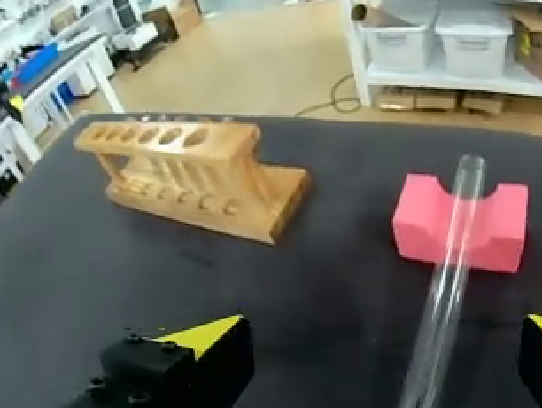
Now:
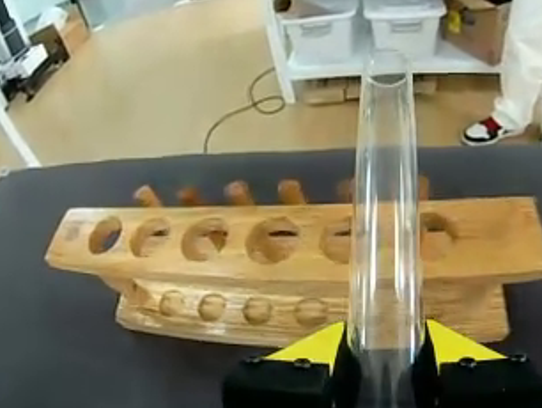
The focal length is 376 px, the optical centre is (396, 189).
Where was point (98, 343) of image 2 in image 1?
[95, 207]
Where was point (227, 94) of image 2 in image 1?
[313, 90]
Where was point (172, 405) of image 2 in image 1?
[111, 239]
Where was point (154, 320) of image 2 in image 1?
[123, 193]
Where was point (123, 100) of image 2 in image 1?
[220, 82]
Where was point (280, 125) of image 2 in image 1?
hidden
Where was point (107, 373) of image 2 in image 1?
[91, 222]
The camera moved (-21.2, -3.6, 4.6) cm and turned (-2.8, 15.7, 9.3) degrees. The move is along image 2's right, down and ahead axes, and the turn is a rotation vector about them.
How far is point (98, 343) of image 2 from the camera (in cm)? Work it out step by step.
Match in image 1: (95, 207)
Lens distortion: too large to triangulate
Estimated depth ≈ 17.9 cm
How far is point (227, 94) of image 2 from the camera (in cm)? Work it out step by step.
Match in image 1: (313, 90)
Lens distortion: too large to triangulate
Estimated depth ≈ 167.9 cm
